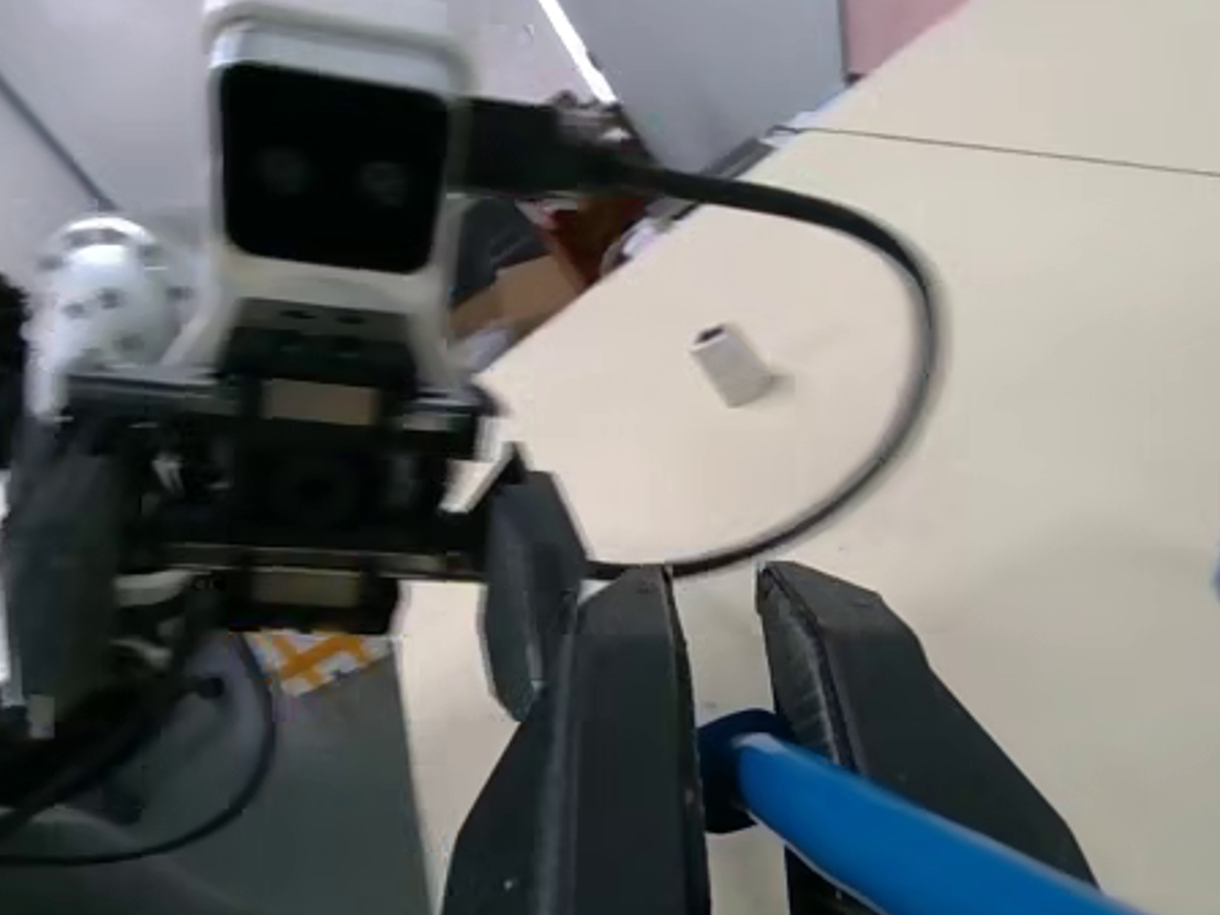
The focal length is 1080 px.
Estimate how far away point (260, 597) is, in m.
0.21
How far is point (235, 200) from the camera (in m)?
0.18
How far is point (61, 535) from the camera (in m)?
0.16
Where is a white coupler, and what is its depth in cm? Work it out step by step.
Location: (728, 363)
Endpoints: (707, 330), (759, 400)
Apparent size = √((759 − 707)² + (400 − 330)²) = 87 px
Physical size ≈ 4.0 cm
Distance from the camera = focal length × physical size / apparent size = 1080 × 4.0 / 87 = 49.7 cm
